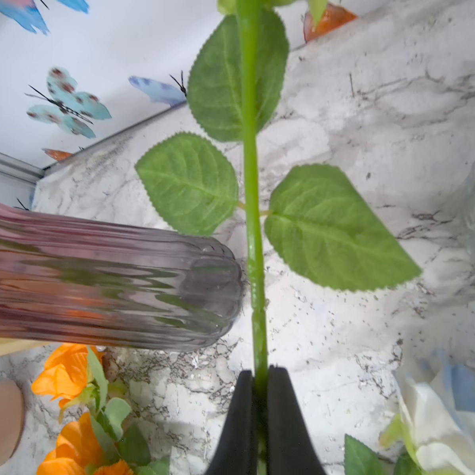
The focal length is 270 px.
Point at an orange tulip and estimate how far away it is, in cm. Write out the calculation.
Pixel: (62, 381)
Edges: (46, 361), (86, 385)
Span in the image = √((86 - 46)² + (385 - 361)²) = 47 px
Actual span ≈ 5.3 cm
Depth = focal length · actual span / span in the image = 270 · 5.3 / 47 = 30.4 cm
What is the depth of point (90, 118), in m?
0.435
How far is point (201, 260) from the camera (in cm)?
21.3
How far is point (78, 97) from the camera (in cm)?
39.5
